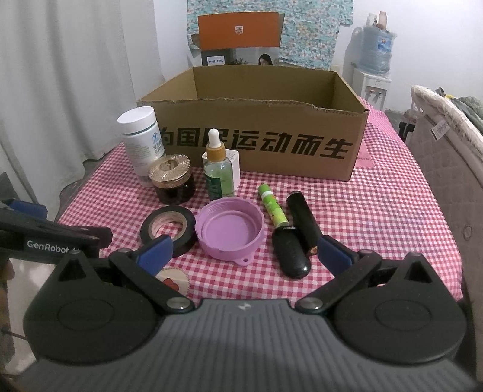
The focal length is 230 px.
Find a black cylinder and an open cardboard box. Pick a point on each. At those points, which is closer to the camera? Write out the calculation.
Black cylinder: at (302, 220), depth ≈ 23.9 cm
Open cardboard box: at (260, 145), depth ≈ 29.7 cm
Comparison: 23.9 < 29.7
Closer to the camera: black cylinder
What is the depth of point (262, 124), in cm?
27.5
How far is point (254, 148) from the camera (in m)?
0.30
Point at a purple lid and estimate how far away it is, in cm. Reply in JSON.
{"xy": [229, 231], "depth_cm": 25.1}
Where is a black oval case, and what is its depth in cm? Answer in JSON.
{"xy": [290, 252], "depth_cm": 21.4}
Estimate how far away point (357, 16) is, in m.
1.30
